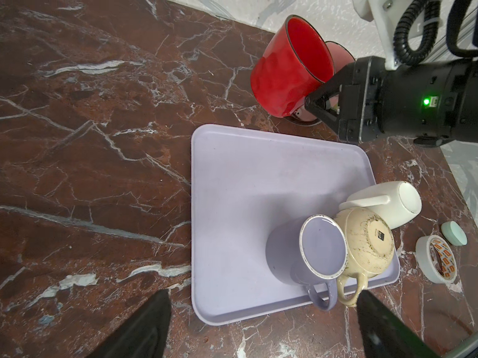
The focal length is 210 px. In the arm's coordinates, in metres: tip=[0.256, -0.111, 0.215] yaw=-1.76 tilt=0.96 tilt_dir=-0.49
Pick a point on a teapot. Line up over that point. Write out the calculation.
Teapot: at (368, 244)
Where the gripper would land: (201, 294)
Gap right in the picture ≈ 0.205 m
Gap up in the picture ≈ 0.056 m
Picture right, in the arm's axes = (cos(yaw), sin(yaw)) = (cos(-1.76), sin(-1.76)) = (-0.188, -0.982)
Picture up, in the arm's axes = (-sin(yaw), cos(yaw)) = (0.982, -0.188)
Move = gap right × picture right + gap up × picture up = 0.205 × (-0.188, -0.982) + 0.056 × (0.982, -0.188) = (0.016, -0.212) m
Target = tip + move = (0.256, -0.111) + (0.016, -0.212) = (0.272, -0.323) m
Distance to move = √(0.016² + (-0.212)²) = 0.213 m
Lined up to begin with (within 0.02 m)? 0.213 ≥ 0.02, so no
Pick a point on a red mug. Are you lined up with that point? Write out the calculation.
Red mug: at (286, 67)
Where the gripper would land: (201, 294)
Gap right in the picture ≈ 0.049 m
Gap up in the picture ≈ 0.224 m
Picture right, in the arm's axes = (cos(yaw), sin(yaw)) = (cos(-1.76), sin(-1.76)) = (-0.188, -0.982)
Picture up, in the arm's axes = (-sin(yaw), cos(yaw)) = (0.982, -0.188)
Move = gap right × picture right + gap up × picture up = 0.049 × (-0.188, -0.982) + 0.224 × (0.982, -0.188) = (0.211, -0.090) m
Target = tip + move = (0.256, -0.111) + (0.211, -0.090) = (0.467, -0.201) m
Distance to move = √(0.211² + (-0.090)²) = 0.229 m
Lined up (within 0.02 m)? 0.229 ≥ 0.02, so no
